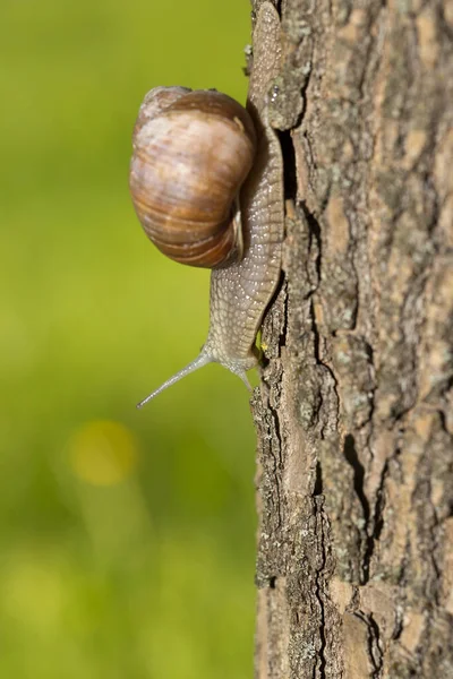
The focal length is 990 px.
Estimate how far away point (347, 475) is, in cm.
20.5
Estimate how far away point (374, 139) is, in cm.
19.3
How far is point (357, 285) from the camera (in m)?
0.200
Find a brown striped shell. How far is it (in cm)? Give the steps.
Location: (190, 173)
Edge pixels: (188, 89), (195, 264)
Apparent span = √((195 - 188)² + (264 - 89)²) = 175 px
Actual span ≈ 3.9 cm
Distance = focal length × actual span / apparent span = 990 × 3.9 / 175 = 22.1 cm
